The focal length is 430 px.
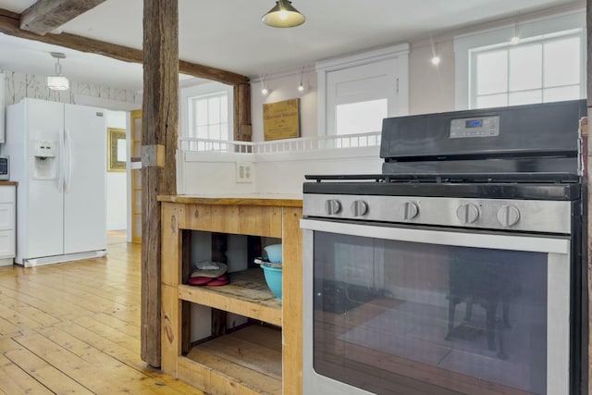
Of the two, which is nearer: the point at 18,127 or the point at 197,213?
the point at 197,213

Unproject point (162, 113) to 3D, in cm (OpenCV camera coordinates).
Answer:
(-63, -40, 201)

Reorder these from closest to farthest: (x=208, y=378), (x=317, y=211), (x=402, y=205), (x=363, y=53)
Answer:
(x=402, y=205) < (x=317, y=211) < (x=208, y=378) < (x=363, y=53)

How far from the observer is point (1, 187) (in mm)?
4574

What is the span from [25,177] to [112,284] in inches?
71.8

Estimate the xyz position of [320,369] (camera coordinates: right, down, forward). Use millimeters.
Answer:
(77, 544, 1345)

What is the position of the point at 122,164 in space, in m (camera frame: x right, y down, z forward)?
(-3.37, -0.65, 8.27)

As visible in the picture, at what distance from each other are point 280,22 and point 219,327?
5.69ft

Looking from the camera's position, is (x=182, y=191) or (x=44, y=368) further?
(x=182, y=191)

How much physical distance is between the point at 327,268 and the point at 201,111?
15.7 feet

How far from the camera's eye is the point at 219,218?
5.78ft

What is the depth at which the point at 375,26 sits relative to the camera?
3602 millimetres

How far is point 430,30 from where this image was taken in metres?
3.68

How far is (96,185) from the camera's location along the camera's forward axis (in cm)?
516

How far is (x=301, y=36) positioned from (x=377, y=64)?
2.68 ft

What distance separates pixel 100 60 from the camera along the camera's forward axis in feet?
15.3

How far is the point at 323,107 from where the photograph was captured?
4.52m

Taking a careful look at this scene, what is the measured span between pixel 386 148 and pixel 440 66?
2216 mm

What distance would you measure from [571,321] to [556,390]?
0.15 meters

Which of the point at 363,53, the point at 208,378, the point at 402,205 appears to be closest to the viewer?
the point at 402,205

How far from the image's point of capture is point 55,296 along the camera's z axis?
11.0 feet

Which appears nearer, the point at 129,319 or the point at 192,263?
the point at 192,263

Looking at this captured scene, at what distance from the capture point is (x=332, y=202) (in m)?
1.30
